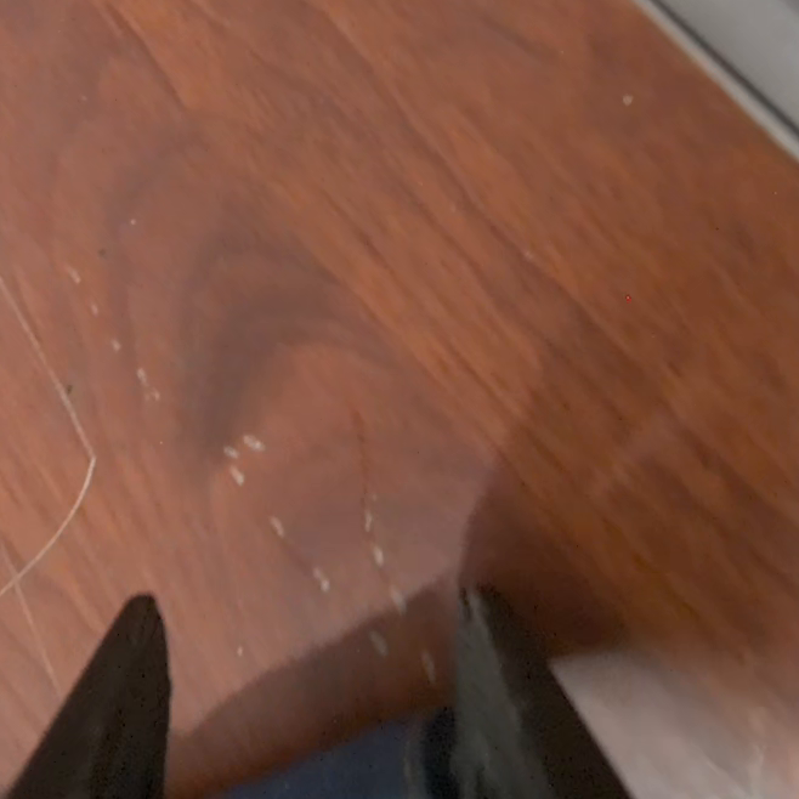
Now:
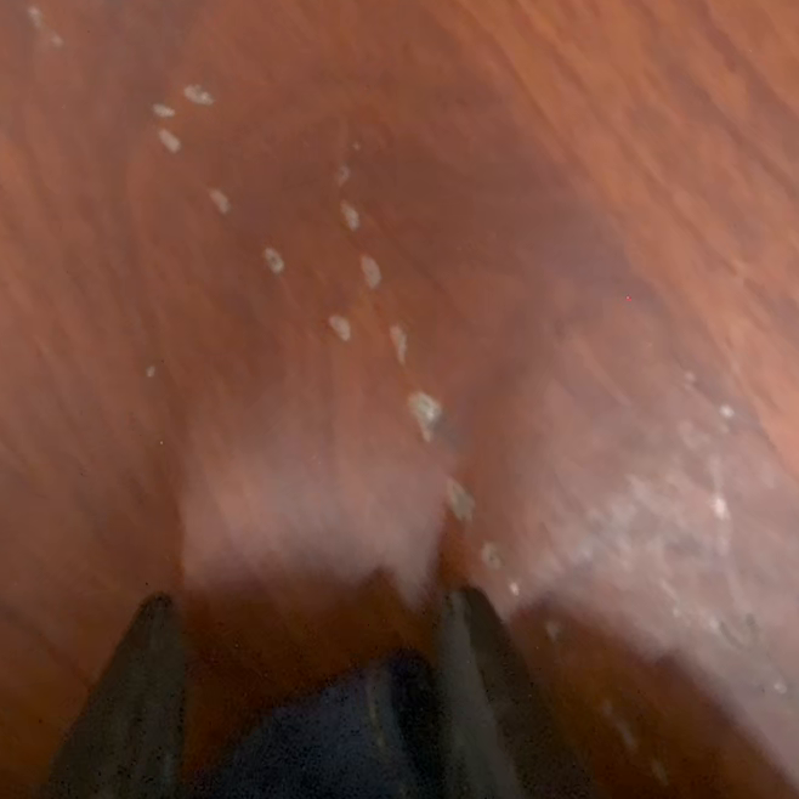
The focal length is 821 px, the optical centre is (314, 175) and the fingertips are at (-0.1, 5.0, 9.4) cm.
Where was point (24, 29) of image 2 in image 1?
[136, 385]
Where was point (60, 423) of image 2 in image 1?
[181, 678]
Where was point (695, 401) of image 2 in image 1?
[719, 778]
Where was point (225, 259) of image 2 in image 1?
[285, 573]
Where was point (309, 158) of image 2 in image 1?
[339, 501]
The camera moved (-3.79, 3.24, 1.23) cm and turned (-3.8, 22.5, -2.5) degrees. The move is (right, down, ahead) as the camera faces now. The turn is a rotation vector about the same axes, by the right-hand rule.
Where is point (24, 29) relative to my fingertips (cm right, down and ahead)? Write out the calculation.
Same point in image 1: (136, 385)
Lens distortion: small, but non-square pixels can throw off triangulation
Depth by eye ≈ 8.5 cm
Right of the camera = (x - centre x) × depth / focal length = (24 - 314) × 8.5 / 821 = -3.0 cm
Down from the camera = (y - centre y) × depth / focal length = (29 - 175) × 8.5 / 821 = -1.5 cm
From the fingertips = (right, down, depth) - fingertips = (-3.0, -1.5, 8.5) - (-0.1, 5.0, 9.4) = (-2.9, -6.5, -0.9) cm
Is that point where the fingertips would close? no
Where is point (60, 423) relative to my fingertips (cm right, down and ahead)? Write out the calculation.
Same point in image 1: (181, 678)
Lens distortion: small
Without the rotation = (181, 678) rotated by (3.8, -22.5, 2.5) degrees = (-204, 664)
Shift in x = -204 - 60 = -264 px
Pixels from centre = -204 - 314 = -518 px
Depth = (focal length × move right - pixels from centre × move ahead) / shift = (821 × (-3.79) - (-518) × 1.23) / (-264) = (-3111.59 - (-637.14)) / (-264) = -2474.45 / (-264) = 9.4 cm
Right of the camera ≈ -2.9 cm
Down from the camera ≈ 2.6 cm
From the fingertips = (right, down, depth) - fingertips = (-2.9, 2.6, 9.4) - (-0.1, 5.0, 9.4) = (-2.8, -2.4, 0.0) cm
Is that point where the fingertips would close? no
